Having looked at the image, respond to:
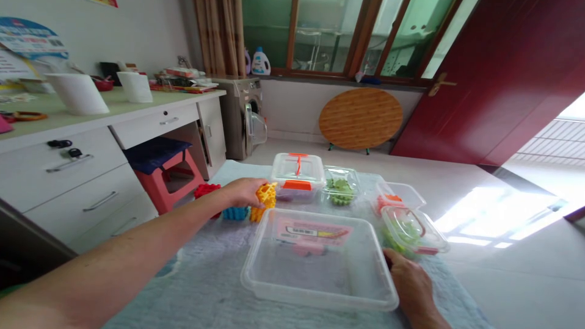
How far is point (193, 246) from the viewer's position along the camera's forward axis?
395mm

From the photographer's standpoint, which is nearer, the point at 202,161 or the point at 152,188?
the point at 152,188

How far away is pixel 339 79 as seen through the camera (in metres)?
1.907

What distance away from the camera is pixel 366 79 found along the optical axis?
1882mm

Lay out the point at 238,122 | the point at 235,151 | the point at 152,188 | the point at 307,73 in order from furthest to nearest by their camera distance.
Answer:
the point at 307,73 > the point at 235,151 > the point at 238,122 > the point at 152,188

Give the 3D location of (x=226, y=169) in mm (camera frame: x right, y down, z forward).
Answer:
(-239, 23, 679)

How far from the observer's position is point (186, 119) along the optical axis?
0.940 meters

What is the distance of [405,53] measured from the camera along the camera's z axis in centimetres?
192.2

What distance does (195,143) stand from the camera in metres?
1.121

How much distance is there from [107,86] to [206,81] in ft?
1.566

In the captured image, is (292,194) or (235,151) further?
(235,151)

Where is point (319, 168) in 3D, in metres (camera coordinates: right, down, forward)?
(0.079, 0.017, 0.554)

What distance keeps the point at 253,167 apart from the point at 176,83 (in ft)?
2.746

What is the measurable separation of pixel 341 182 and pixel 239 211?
32.3 cm

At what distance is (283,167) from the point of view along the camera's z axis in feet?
1.810

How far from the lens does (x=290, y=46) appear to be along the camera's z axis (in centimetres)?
173.5

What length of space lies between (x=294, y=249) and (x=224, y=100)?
139.2 cm

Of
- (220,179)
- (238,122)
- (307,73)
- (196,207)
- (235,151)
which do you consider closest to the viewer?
(196,207)

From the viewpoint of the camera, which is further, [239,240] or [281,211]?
[239,240]

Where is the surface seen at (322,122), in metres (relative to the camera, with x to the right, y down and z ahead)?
(0.319, -0.604, 2.038)

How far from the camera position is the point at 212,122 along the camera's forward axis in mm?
1192

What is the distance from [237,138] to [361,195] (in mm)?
1294

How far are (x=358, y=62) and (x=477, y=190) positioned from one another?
8.833ft
